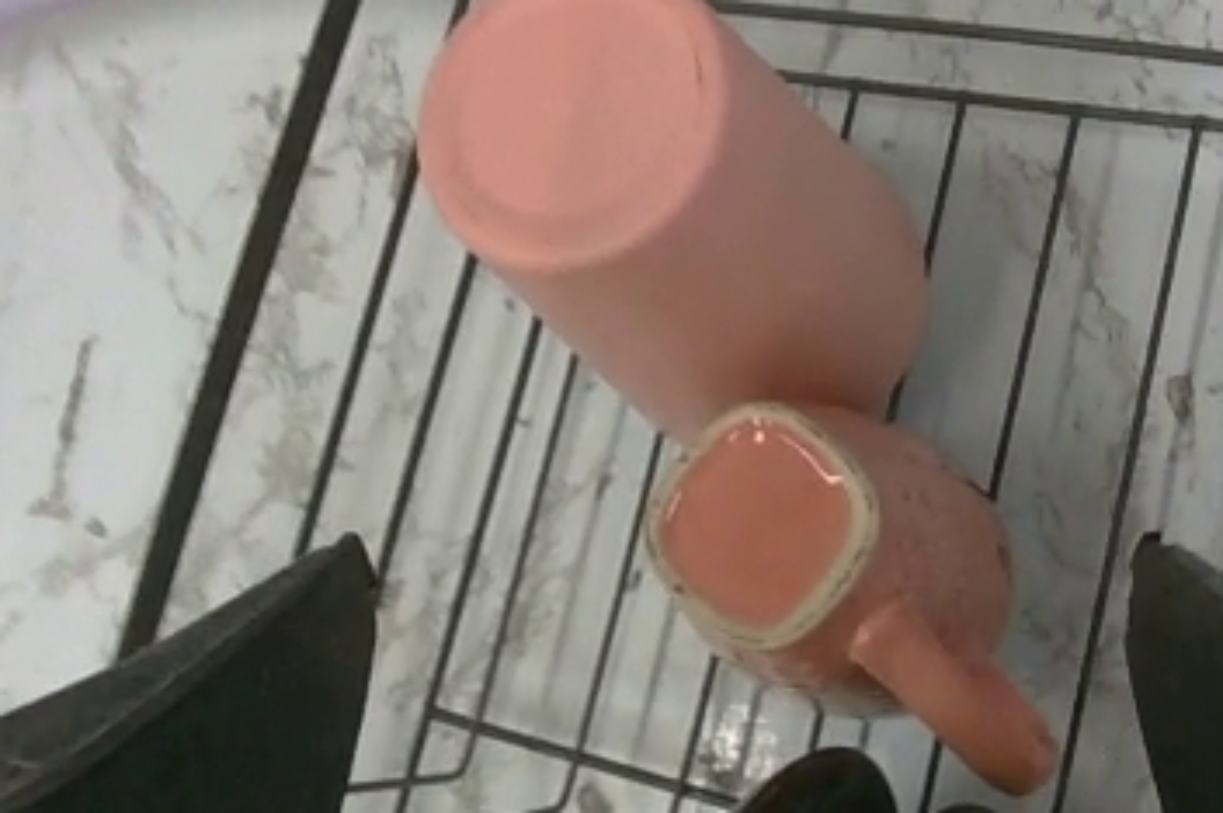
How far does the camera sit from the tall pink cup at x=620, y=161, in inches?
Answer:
roughly 9.2 inches
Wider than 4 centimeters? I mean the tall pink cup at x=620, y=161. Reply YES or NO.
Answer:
YES
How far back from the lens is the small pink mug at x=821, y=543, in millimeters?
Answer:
roughly 251 millimeters
